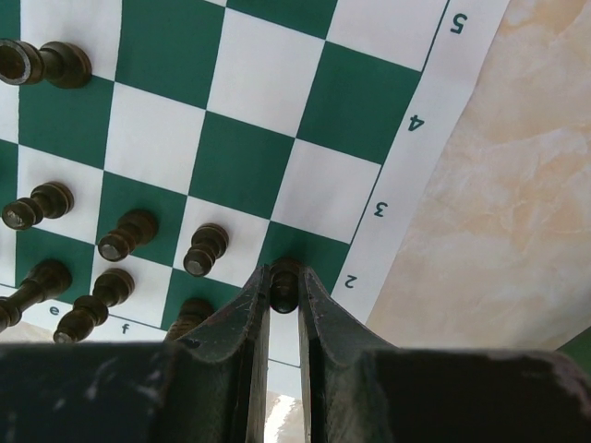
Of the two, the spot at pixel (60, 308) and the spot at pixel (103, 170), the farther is the spot at pixel (60, 308).
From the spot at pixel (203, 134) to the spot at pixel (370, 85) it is 68 mm.
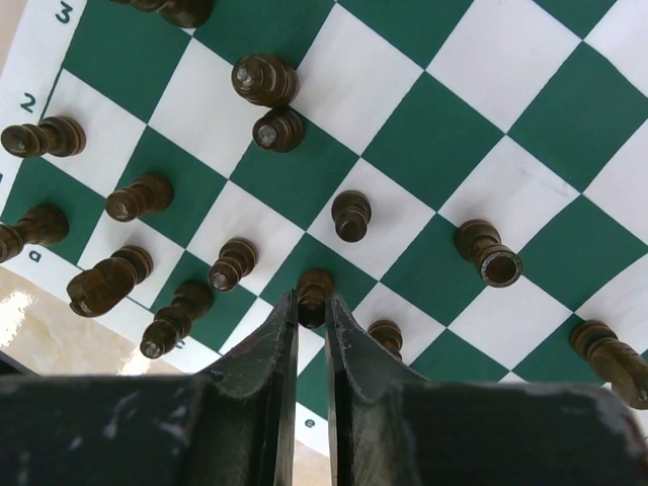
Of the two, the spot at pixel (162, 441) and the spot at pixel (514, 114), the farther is the spot at pixel (514, 114).
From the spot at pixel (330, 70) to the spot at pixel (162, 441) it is 135 mm.
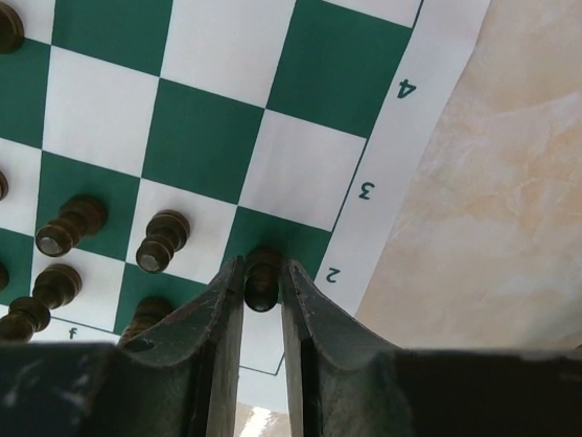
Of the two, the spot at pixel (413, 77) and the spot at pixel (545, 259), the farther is the spot at pixel (545, 259).
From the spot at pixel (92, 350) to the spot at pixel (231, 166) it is 118 mm.
